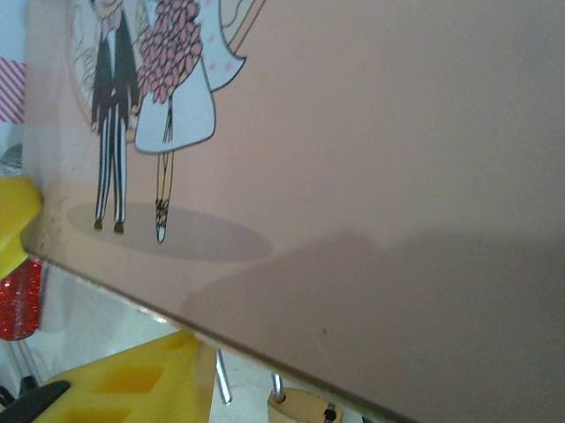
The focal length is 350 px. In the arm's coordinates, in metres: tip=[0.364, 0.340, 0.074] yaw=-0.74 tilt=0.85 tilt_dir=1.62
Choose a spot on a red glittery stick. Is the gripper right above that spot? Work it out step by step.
Red glittery stick: pixel (20, 285)
Going straight down, the gripper lands at: (283, 343)
Error right in the picture: about -0.422 m
Error up in the picture: about -0.016 m (as if seen from straight overhead; perspective puts the point's pixel above the landing spot)
Picture right, in the arm's axes = (cos(yaw), sin(yaw)) = (cos(-0.74), sin(-0.74)) = (0.738, -0.674)
Picture up, in the arm's axes = (-sin(yaw), cos(yaw)) = (0.674, 0.738)
Move = error right * picture right + error up * picture up = -0.422 * (0.738, -0.674) + (-0.016) * (0.674, 0.738) = (-0.322, 0.273) m
New position = tip + move = (0.364, 0.340) + (-0.322, 0.273) = (0.042, 0.613) m
Distance to move = sqrt((-0.322)^2 + 0.273^2) = 0.422 m
Lined up (within 0.02 m)? 0.422 >= 0.02, so no
